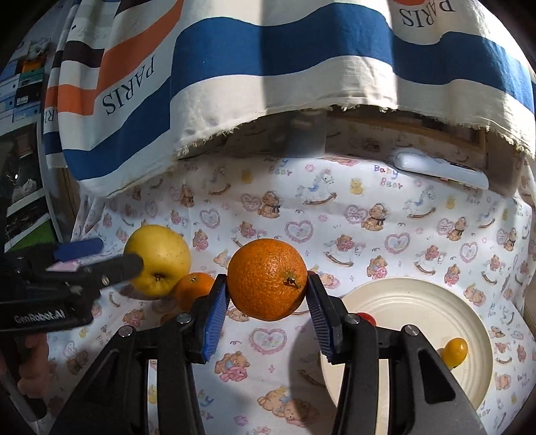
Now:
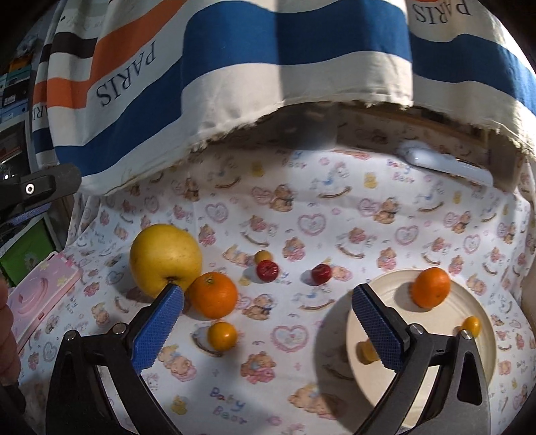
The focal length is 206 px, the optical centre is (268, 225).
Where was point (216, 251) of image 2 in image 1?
[208, 255]
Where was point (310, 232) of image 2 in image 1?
[298, 239]
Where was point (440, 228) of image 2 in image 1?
[433, 236]
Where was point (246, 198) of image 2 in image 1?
[236, 205]
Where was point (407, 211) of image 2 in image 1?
[396, 218]
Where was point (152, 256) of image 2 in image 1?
[142, 253]
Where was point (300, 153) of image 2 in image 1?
[286, 160]
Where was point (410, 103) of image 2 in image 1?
[394, 106]
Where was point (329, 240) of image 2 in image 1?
[317, 247]
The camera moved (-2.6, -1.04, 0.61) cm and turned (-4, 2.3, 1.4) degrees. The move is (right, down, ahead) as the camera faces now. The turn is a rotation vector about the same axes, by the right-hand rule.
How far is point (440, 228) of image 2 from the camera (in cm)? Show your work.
In image 1: (433, 236)
Lens distortion: too large to triangulate
Depth by eye ≈ 20.7 cm
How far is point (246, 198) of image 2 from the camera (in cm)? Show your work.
In image 1: (236, 205)
Lens distortion: small
With the camera's turn undone = (236, 205) rotated by (4, -2.3, -1.4) degrees = (226, 191)
Shift in x = 226 - 246 = -20 px
Pixels from centre = 226 - 268 = -42 px
Depth = (focal length * move right - pixels from centre * move ahead) / shift = (206 * (-2.6) - (-42) * 0.61) / (-20) = (-535.6 - (-25.62)) / (-20) = -509.98 / (-20) = 25.5 cm
